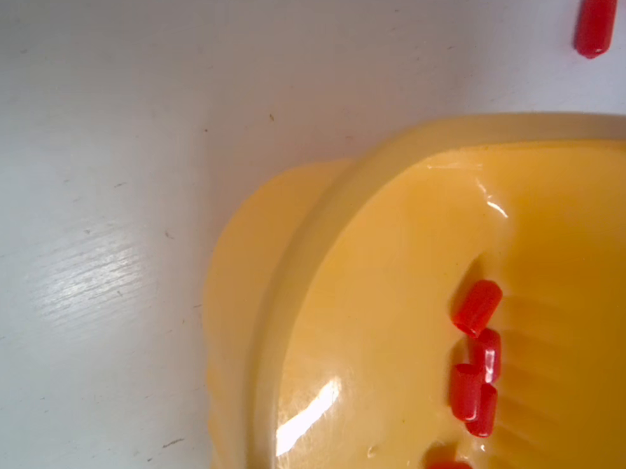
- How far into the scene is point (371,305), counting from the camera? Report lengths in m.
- 0.188 metres
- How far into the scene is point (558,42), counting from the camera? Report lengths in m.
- 0.197 metres
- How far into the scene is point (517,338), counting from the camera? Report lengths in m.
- 0.224 metres
